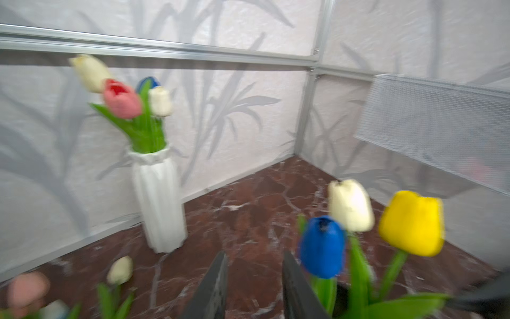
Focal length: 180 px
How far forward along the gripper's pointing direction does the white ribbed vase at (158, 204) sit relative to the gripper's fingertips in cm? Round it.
21 centimeters
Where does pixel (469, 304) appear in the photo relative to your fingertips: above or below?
Below
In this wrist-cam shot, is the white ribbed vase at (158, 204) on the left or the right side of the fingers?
Left
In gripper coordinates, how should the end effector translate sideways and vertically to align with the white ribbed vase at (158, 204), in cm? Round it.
Left 18 centimeters, down 14 centimeters
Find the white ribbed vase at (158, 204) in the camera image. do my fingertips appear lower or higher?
Lower
